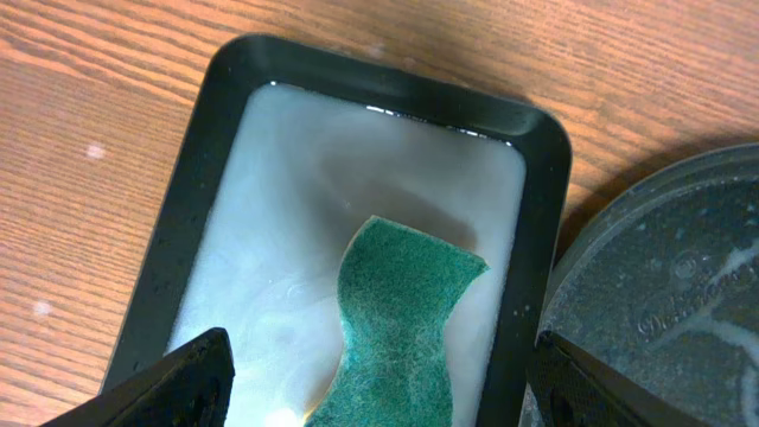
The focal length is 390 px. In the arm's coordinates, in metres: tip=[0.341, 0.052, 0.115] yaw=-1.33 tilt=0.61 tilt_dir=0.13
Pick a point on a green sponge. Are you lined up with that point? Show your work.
Green sponge: pixel (407, 273)
Going straight down, the gripper lands at: (366, 312)
Gap right in the image ~ 0.019 m
Gap up in the image ~ 0.019 m
Image right, in the arm's axes = (cos(yaw), sin(yaw)) = (cos(-1.33), sin(-1.33)) = (0.238, -0.971)
Image up, in the arm's axes = (-sin(yaw), cos(yaw)) = (0.971, 0.238)
Move = gap right * image right + gap up * image up = 0.019 * (0.238, -0.971) + 0.019 * (0.971, 0.238) = (0.023, -0.014) m
Goal = tip + move = (0.341, 0.052) + (0.023, -0.014) = (0.364, 0.038) m
Distance to move = sqrt(0.023**2 + (-0.014)**2) = 0.027 m
Lined up (within 0.02 m)? 0.027 >= 0.02, so no
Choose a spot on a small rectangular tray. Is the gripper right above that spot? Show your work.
Small rectangular tray: pixel (259, 59)
Going straight down, the gripper lands at: (366, 312)
Gap right in the image ~ -0.059 m
Gap up in the image ~ 0.132 m
Image right, in the arm's axes = (cos(yaw), sin(yaw)) = (cos(-1.33), sin(-1.33)) = (0.238, -0.971)
Image up, in the arm's axes = (-sin(yaw), cos(yaw)) = (0.971, 0.238)
Move = gap right * image right + gap up * image up = -0.059 * (0.238, -0.971) + 0.132 * (0.971, 0.238) = (0.114, 0.089) m
Goal = tip + move = (0.341, 0.052) + (0.114, 0.089) = (0.455, 0.141) m
Distance to move = sqrt(0.114**2 + 0.089**2) = 0.145 m
Lined up (within 0.02 m)? 0.145 >= 0.02, so no
